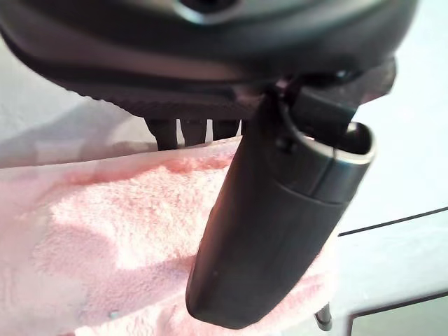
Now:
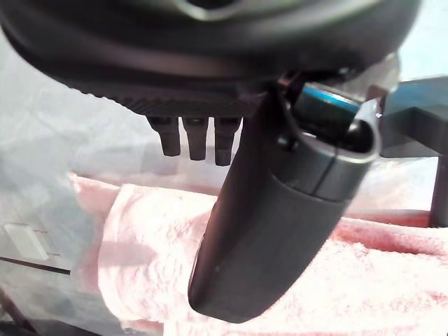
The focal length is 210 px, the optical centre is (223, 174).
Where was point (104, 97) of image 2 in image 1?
moved
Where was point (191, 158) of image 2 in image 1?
moved
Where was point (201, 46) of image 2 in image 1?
on the gripper
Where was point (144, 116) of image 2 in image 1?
moved
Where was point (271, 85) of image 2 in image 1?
on the gripper
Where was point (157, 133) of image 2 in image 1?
moved
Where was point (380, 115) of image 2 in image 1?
out of view
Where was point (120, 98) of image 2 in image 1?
on the gripper
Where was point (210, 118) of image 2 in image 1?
on the gripper
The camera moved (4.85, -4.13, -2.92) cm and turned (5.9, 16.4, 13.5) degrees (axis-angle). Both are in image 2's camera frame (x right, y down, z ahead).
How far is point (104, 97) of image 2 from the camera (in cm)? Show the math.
Match in image 1: it moved, so can't triangulate
Estimated depth ~ 4.6 cm
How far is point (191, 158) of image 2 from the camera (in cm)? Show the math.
Match in image 1: it moved, so can't triangulate
Estimated depth ~ 5.7 cm
